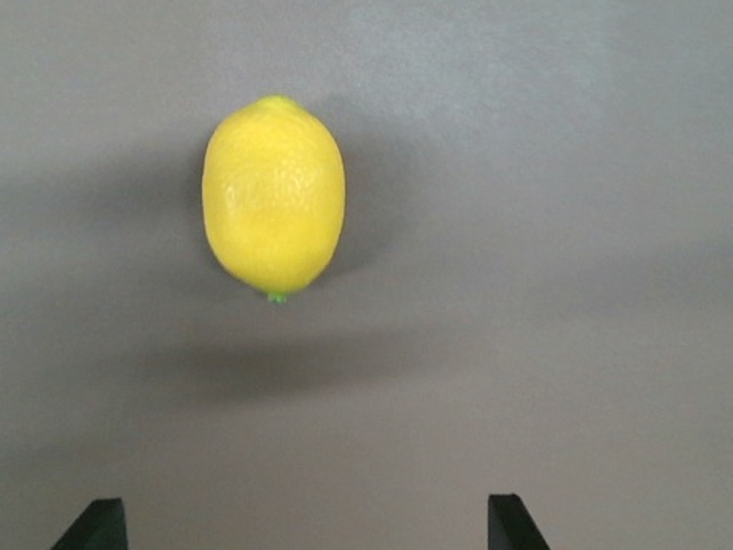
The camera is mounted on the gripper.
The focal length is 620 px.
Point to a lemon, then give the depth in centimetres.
(x=274, y=194), 25.1 centimeters

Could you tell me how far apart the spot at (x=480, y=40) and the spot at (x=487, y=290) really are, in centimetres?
That's roughly 12.7 centimeters.

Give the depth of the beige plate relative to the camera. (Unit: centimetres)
The camera can't see the beige plate from here.

